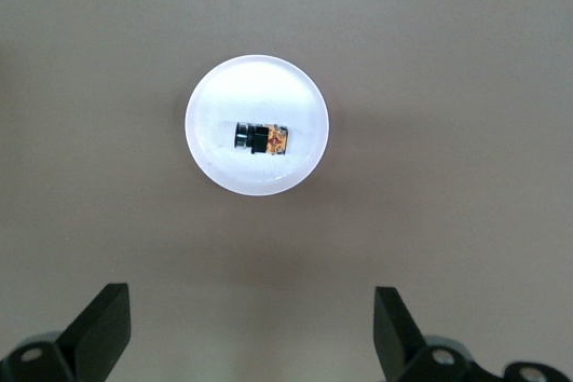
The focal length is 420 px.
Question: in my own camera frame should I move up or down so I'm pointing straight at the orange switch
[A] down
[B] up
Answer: B

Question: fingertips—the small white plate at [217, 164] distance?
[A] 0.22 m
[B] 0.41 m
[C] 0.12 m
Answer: B

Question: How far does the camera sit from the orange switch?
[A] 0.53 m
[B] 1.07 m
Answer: A

